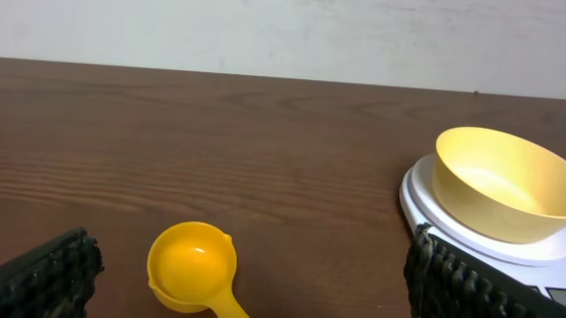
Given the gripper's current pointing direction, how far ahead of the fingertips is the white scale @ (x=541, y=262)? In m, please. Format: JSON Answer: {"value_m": 0.123}
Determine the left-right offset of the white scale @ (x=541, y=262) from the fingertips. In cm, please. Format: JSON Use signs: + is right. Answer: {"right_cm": 23.2}
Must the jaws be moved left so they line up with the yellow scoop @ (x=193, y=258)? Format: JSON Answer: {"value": true}
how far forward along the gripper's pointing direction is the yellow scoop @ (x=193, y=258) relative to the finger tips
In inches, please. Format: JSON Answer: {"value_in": 4.9}
